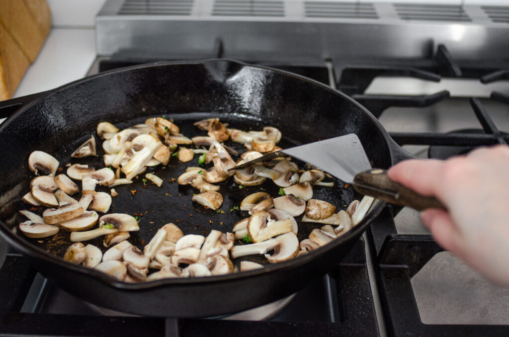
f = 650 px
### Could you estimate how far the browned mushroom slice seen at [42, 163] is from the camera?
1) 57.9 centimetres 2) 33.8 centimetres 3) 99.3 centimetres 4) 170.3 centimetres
1

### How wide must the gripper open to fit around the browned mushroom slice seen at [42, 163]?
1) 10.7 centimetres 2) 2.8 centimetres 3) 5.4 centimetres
2

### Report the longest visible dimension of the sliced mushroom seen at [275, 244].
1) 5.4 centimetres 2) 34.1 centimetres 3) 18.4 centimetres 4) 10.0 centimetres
1

